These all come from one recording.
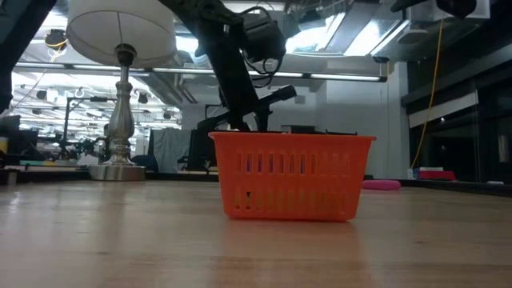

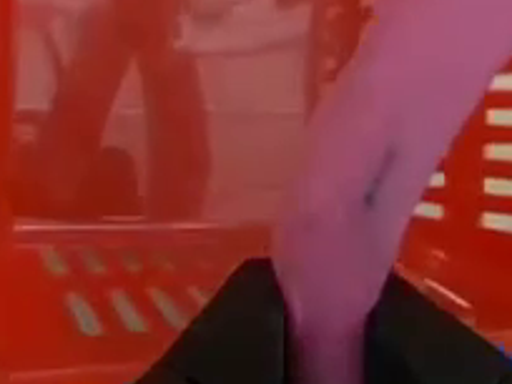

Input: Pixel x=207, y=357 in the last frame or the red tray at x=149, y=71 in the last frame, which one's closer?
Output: Pixel x=207, y=357 in the last frame is the nearer one.
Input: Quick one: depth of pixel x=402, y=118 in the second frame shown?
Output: Approximately 0.089 m.
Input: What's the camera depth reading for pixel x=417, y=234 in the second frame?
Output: That's 0.184 m.
